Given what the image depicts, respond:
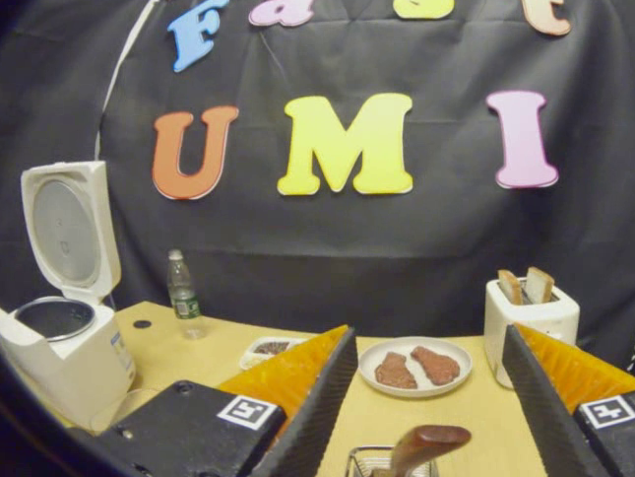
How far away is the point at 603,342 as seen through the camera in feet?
2.028

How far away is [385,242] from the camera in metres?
0.763

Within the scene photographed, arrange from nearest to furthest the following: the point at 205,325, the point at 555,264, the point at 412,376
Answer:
the point at 412,376, the point at 555,264, the point at 205,325

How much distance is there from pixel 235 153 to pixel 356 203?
38.1cm

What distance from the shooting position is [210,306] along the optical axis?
0.882m

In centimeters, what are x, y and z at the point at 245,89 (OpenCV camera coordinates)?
(-24.9, -47.4, 82.4)

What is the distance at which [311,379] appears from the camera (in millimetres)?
116

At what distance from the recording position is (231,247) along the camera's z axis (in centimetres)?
86.1

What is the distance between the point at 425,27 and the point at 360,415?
107.0cm

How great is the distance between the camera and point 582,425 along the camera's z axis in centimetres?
4.9

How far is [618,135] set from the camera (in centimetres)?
52.2

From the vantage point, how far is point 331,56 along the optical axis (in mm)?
782

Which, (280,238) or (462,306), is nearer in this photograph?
(462,306)

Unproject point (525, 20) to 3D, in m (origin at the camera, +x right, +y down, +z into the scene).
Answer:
(0.571, -0.779, 0.586)

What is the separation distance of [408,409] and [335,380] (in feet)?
1.253

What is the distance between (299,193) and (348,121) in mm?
250

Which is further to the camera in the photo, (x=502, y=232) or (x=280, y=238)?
(x=280, y=238)

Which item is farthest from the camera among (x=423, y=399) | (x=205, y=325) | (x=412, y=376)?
(x=205, y=325)

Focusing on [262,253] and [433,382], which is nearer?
[433,382]

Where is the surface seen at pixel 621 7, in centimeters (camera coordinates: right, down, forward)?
(95.1, -93.7, 38.3)

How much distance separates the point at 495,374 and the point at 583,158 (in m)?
0.673

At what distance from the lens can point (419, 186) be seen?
2.396 feet

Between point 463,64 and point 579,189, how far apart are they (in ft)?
1.695
